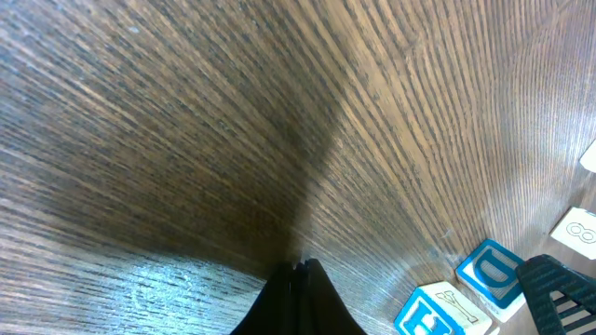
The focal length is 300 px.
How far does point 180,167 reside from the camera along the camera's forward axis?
0.063 m

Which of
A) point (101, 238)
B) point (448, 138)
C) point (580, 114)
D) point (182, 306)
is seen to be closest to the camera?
point (101, 238)

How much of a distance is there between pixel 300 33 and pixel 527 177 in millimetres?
166

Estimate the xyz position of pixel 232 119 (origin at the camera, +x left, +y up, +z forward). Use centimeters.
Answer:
(1.4, 1.0, 6.4)

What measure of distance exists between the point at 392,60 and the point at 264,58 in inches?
1.40

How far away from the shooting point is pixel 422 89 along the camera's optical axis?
8.9 centimetres

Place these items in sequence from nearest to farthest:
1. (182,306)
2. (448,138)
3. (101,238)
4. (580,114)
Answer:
(101,238) → (182,306) → (448,138) → (580,114)

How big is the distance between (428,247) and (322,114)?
103mm

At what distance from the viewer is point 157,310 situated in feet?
0.261

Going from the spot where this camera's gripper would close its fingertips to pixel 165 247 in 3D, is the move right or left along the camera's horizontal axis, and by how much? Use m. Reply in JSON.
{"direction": "left", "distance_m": 0.031}

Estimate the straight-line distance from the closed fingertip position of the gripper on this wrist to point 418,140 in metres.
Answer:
0.059

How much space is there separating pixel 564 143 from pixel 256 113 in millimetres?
191

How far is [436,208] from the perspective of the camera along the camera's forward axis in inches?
5.09

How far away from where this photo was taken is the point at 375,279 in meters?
0.133

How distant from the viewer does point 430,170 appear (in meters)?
0.112

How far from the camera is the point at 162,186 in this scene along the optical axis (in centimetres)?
6.3

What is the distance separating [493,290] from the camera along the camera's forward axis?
0.536ft

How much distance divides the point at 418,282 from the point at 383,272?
1.57 inches

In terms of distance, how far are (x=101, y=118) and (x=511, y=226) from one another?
227mm

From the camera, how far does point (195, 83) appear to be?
2.23 inches

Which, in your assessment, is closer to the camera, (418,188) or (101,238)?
(101,238)

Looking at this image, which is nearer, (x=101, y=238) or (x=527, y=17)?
(x=101, y=238)

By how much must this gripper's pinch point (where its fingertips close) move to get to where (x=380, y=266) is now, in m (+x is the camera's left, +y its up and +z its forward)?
(-0.035, -0.008, 0.034)

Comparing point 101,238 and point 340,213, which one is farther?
point 340,213

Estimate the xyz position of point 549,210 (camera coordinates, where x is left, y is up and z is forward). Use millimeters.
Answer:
(-184, -31, 220)

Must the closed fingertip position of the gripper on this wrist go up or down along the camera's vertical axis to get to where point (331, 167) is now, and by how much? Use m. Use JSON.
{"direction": "up", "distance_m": 0.034}

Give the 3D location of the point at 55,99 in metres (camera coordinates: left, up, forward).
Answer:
(0.039, 0.011, 0.047)
